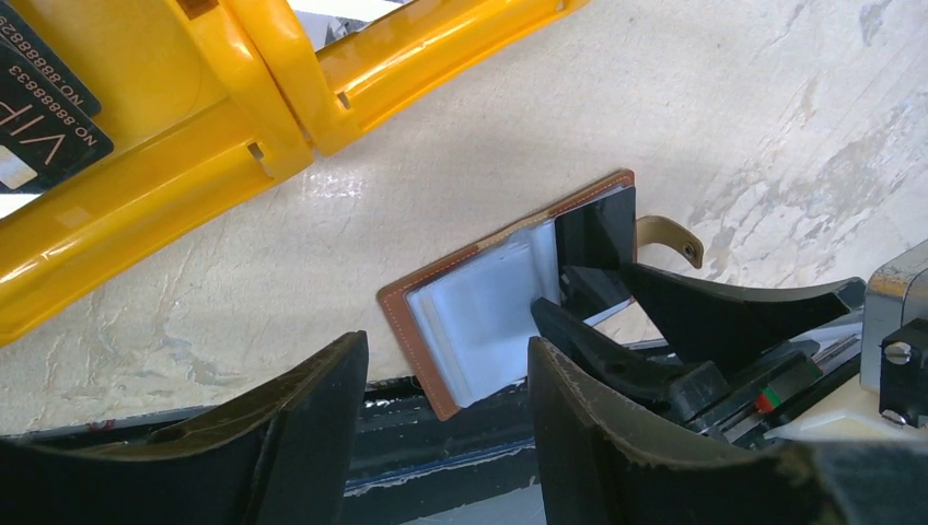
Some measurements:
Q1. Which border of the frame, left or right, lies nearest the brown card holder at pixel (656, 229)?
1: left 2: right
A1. 2

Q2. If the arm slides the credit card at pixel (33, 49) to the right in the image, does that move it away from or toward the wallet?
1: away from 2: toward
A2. 2

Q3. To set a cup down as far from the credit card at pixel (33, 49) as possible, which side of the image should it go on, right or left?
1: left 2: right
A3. 2

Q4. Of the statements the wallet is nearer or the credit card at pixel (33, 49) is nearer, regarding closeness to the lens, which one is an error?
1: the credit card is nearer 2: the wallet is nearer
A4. 2

